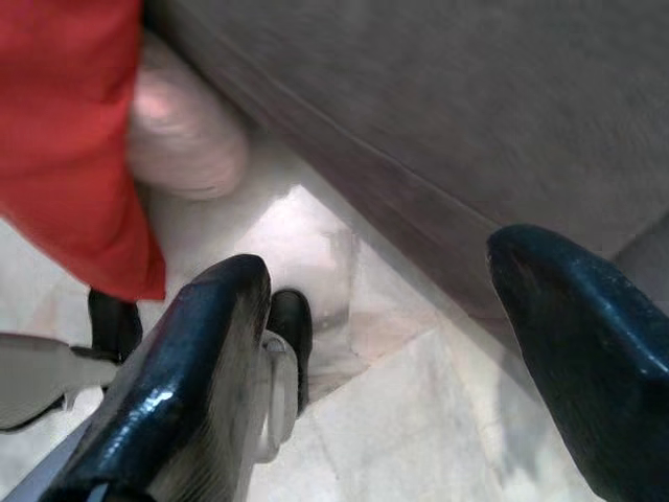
Question: quick q: point column 248, row 86 farther from cam than point column 77, row 16? True or false?
Answer: True

Question: Of point column 77, row 252 and point column 471, row 83, is the latter farther from the camera? True or false?
Answer: False

Question: distance camera point column 629, row 122
Answer in centimeters.
Answer: Approximately 21.6 centimeters

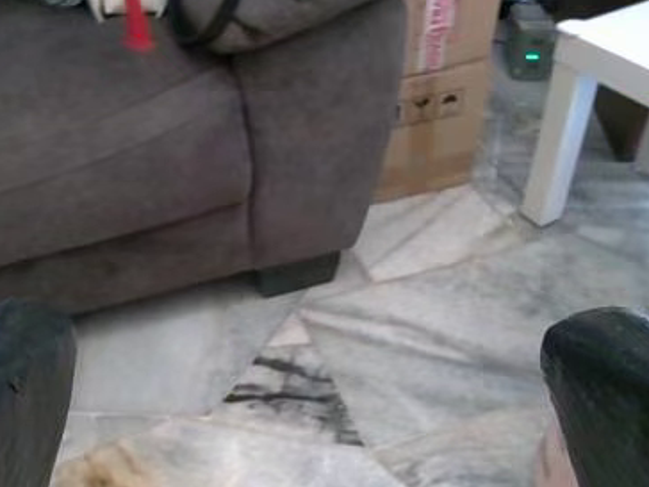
Question: quick q: point column 446, row 398 farther from cam than point column 398, row 279? True or false?
Answer: False

Question: Of point column 97, row 225 and point column 510, row 329, is the latter farther from the camera? True or false?
Answer: True

Question: distance camera point column 412, row 475
Answer in centimeters.
Answer: Approximately 90.5 centimeters

